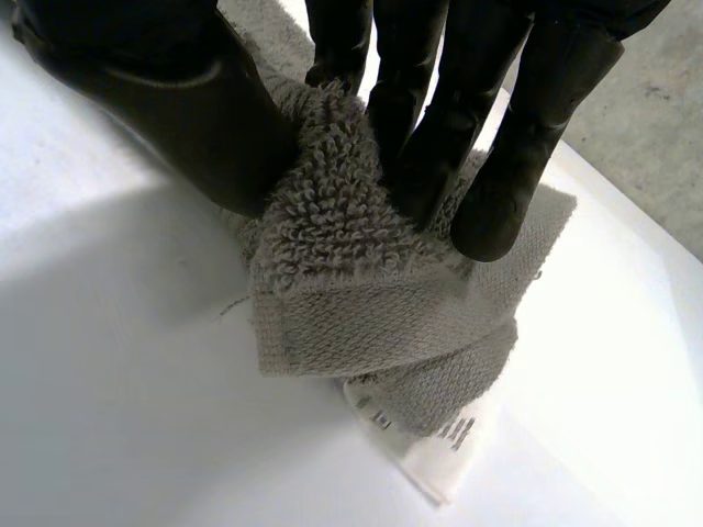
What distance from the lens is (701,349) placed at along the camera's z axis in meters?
0.309

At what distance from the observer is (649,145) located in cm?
54.7

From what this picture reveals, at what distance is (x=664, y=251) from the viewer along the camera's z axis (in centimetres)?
46.1

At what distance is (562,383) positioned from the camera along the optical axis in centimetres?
19.0

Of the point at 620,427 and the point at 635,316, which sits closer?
the point at 620,427

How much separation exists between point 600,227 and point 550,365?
0.234 meters

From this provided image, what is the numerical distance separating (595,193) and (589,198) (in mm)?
50

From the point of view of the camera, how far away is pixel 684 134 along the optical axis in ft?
1.724

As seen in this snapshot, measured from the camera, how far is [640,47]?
0.514 metres

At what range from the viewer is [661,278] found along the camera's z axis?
0.377 m

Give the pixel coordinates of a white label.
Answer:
(439, 444)

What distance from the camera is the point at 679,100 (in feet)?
1.694

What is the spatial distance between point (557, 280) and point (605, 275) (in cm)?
7.7

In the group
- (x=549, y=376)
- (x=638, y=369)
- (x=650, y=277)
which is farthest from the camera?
(x=650, y=277)

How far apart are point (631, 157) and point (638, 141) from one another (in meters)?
0.022

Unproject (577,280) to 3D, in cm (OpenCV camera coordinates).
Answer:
(14.1, 1.3, 26.5)

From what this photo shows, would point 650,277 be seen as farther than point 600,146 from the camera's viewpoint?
No

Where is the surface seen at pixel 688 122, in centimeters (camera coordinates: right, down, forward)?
(41.3, -16.7, 52.0)

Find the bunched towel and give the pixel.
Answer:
[363, 296]
